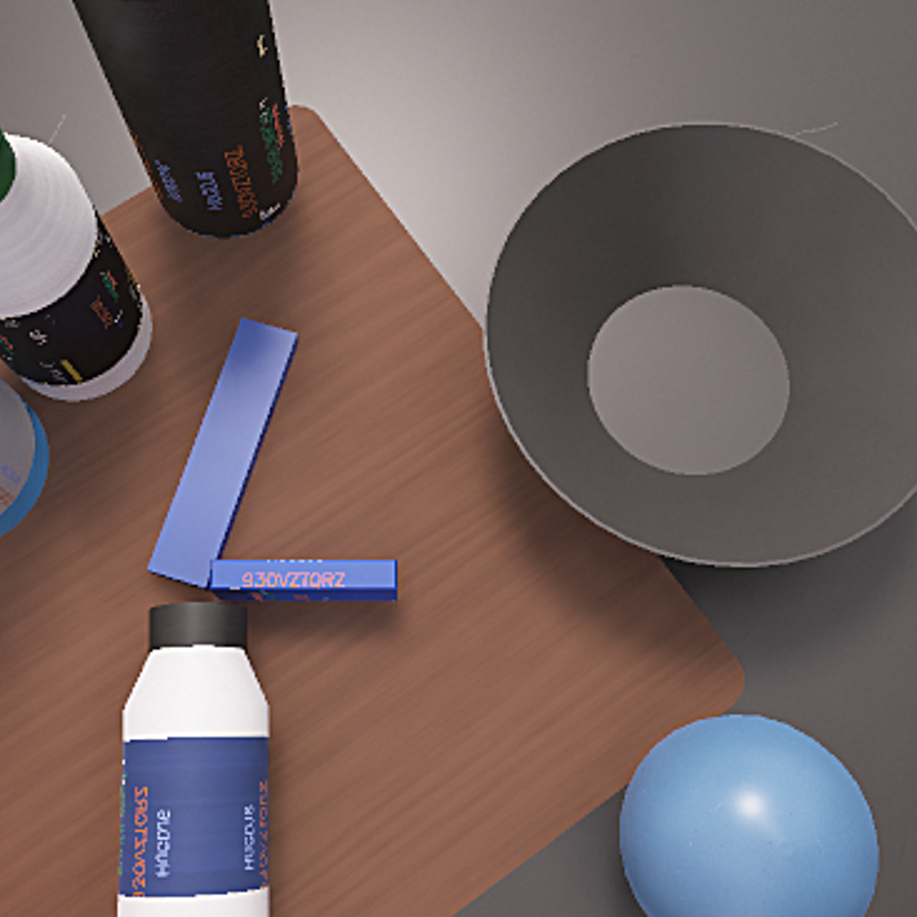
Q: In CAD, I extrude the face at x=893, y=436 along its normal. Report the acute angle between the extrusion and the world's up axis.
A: 47 deg
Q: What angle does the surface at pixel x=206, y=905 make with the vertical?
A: 70 deg
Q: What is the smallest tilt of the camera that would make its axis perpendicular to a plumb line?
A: 73 deg
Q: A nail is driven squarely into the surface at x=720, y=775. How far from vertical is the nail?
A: 39 deg
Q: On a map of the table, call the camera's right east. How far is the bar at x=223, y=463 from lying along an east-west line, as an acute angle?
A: 74 deg
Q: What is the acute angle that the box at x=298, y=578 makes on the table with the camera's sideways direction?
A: 1 deg
